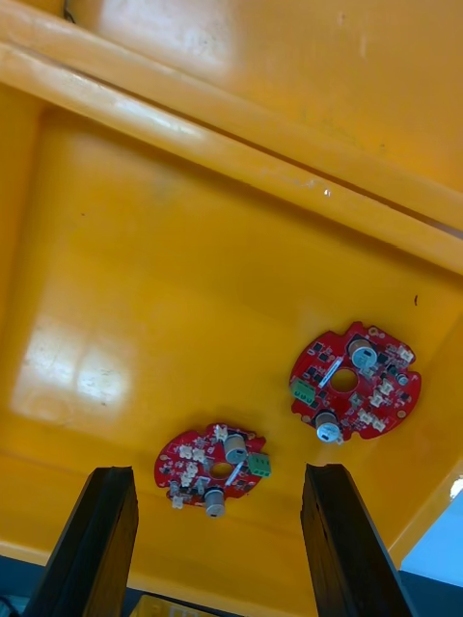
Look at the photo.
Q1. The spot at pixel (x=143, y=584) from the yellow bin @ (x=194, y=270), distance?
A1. about 234 mm

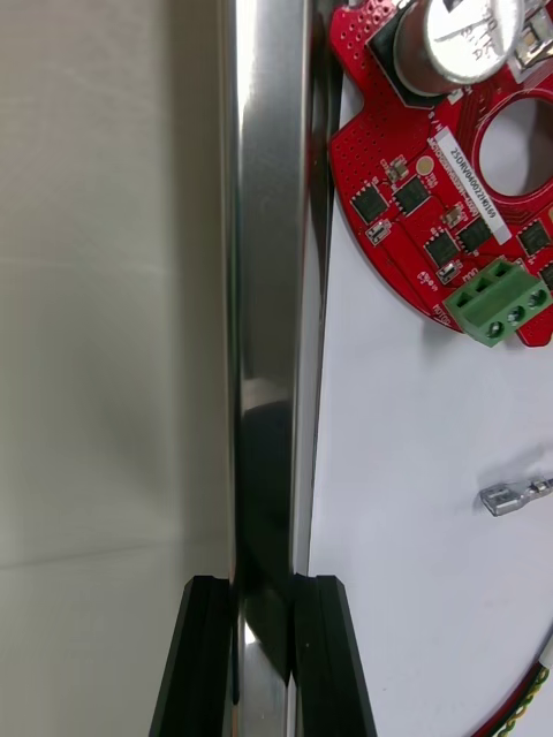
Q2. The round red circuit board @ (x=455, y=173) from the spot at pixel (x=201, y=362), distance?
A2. about 73 mm

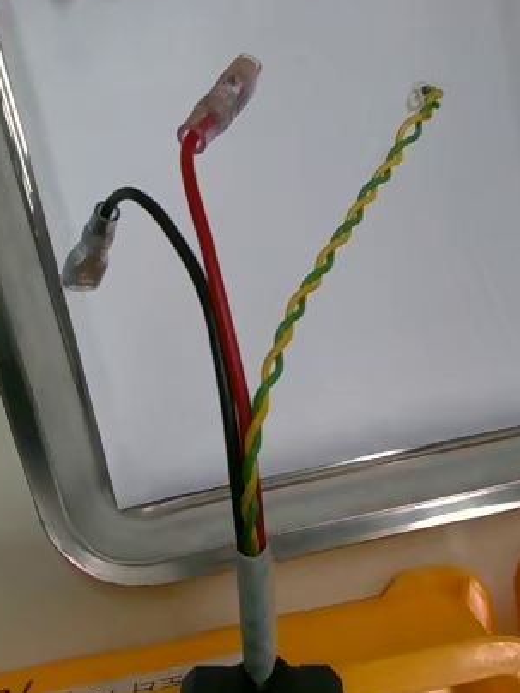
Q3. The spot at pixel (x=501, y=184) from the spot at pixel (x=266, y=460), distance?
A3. about 145 mm

